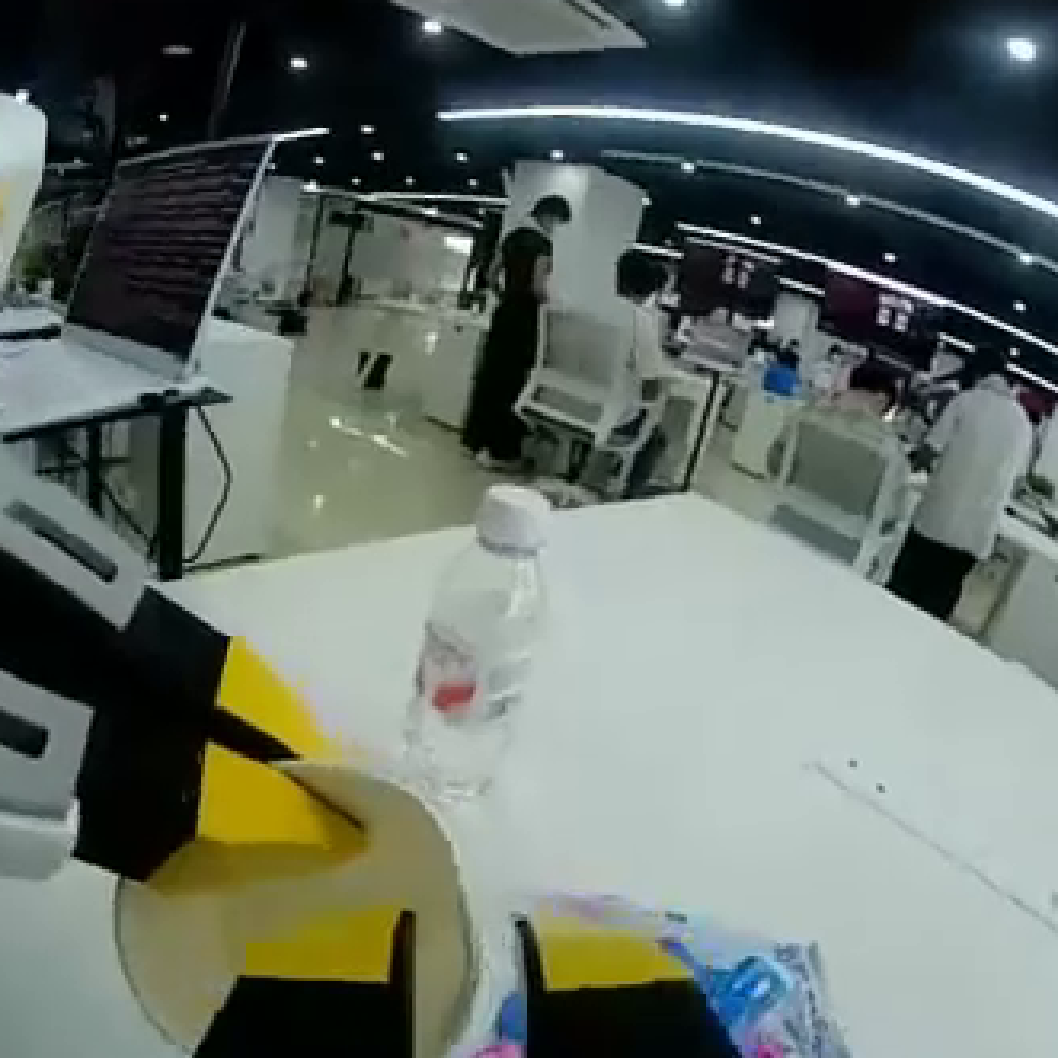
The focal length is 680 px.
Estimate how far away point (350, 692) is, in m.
0.453
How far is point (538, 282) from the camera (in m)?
3.319
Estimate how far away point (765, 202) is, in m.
4.664
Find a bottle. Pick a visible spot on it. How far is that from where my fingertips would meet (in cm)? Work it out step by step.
Where the fingertips would meet: at (519, 900), depth: about 12.8 cm
Bottle: at (484, 628), depth: about 32.2 cm
Forward = object depth - fingertip depth = 32.2 - 12.8 = 19.4 cm
Right of the fingertips: about -0.1 cm
Down from the fingertips: about -5.4 cm
Total distance = sqrt(forward^2 + right^2 + down^2) = sqrt(19.4^2 + (-0.1)^2 + (-5.4)^2) = 20.1 cm
